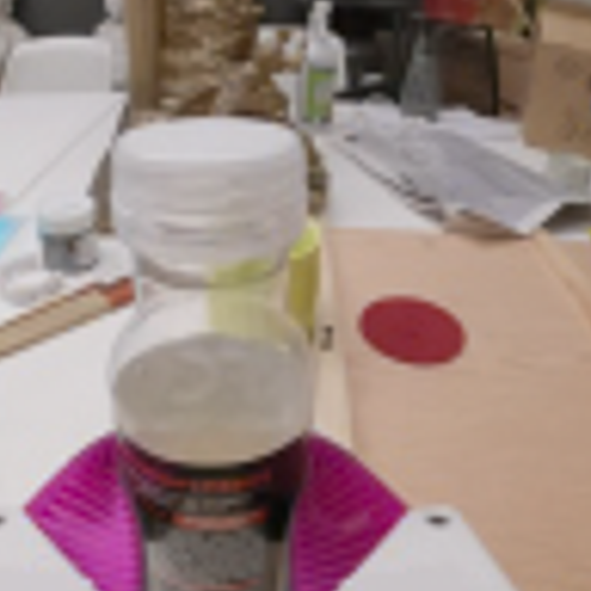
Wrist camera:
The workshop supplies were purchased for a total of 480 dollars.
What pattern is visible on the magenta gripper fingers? Parallel ridges or stripes
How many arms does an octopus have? Eight arms
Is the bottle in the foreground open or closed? The bottle is closed with a white cap.
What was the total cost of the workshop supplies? The total cost of the workshop supplies was 480 dollars.
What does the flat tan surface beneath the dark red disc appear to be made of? Wood
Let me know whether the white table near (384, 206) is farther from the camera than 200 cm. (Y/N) N
